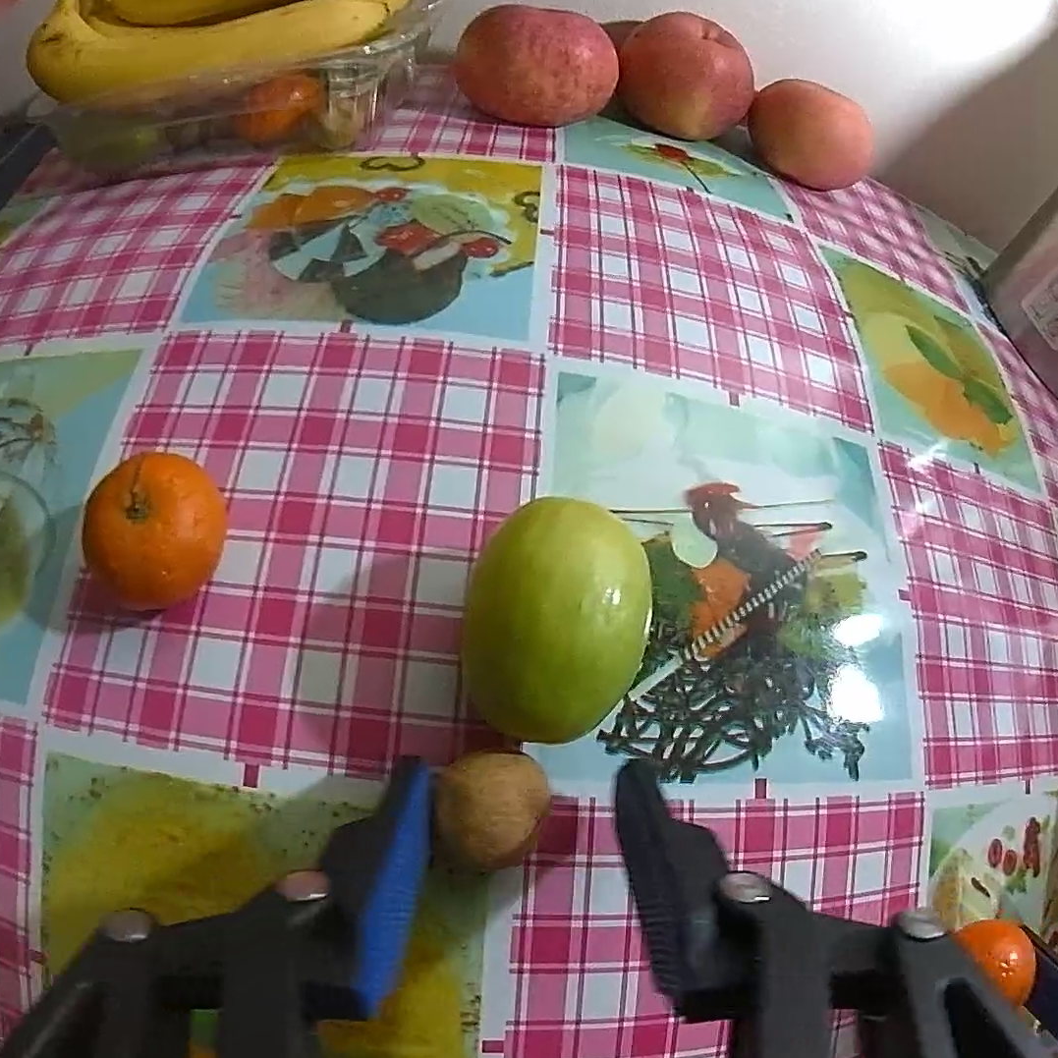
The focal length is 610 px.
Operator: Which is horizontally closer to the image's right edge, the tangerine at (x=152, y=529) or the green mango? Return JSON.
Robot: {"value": "the green mango"}
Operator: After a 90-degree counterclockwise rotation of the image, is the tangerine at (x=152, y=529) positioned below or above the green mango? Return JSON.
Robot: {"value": "below"}
